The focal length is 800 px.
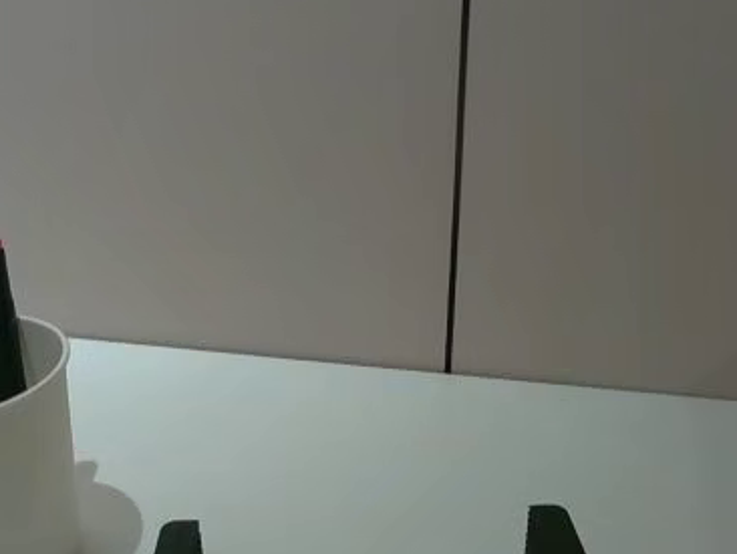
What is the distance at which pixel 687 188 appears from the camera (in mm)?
469

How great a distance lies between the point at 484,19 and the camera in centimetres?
44.9

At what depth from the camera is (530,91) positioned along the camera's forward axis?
18.16 inches

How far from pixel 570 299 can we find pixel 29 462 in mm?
336

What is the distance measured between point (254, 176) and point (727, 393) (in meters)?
0.34

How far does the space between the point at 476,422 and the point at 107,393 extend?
24.4cm

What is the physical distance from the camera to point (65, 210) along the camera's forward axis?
1.790 ft

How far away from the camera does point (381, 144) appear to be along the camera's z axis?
0.49m

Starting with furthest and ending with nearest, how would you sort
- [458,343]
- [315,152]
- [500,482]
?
[458,343]
[315,152]
[500,482]

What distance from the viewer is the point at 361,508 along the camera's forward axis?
43.1cm

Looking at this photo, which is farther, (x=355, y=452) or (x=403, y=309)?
(x=403, y=309)

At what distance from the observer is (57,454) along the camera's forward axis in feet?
1.13

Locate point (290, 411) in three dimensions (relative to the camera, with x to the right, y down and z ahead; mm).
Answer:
(-50, 87, 508)

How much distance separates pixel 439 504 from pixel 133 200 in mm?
283

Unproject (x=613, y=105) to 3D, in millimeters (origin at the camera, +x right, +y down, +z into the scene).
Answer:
(139, -97, 457)

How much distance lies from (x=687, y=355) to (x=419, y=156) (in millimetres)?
216

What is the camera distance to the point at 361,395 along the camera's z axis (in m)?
0.53

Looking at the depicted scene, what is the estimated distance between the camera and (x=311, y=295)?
54.3cm

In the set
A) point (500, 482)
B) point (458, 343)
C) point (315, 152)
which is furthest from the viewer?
point (458, 343)

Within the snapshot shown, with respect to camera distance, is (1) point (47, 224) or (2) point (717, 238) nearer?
(2) point (717, 238)

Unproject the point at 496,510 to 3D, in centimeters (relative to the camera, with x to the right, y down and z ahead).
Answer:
(7.0, 12.8, 43.2)

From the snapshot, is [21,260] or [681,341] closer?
[681,341]
